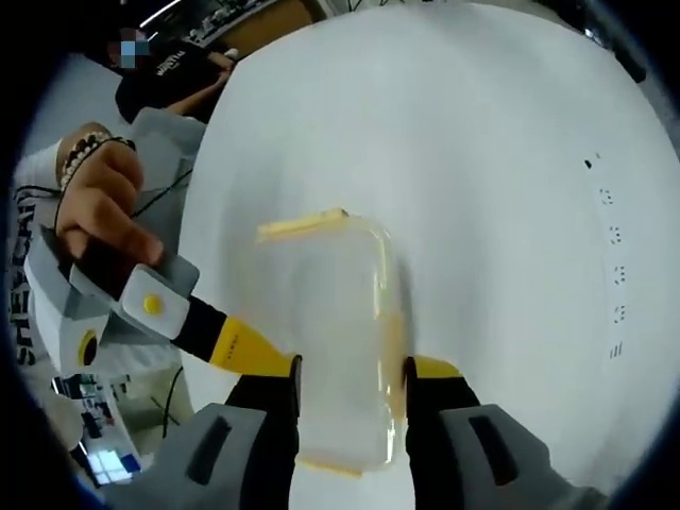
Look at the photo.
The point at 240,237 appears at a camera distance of 24.6 cm.
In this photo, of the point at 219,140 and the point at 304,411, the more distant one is the point at 219,140.
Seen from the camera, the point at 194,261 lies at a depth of 27.6 cm.
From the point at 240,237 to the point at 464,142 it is 26.5 cm.
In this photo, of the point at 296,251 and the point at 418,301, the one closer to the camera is the point at 418,301.
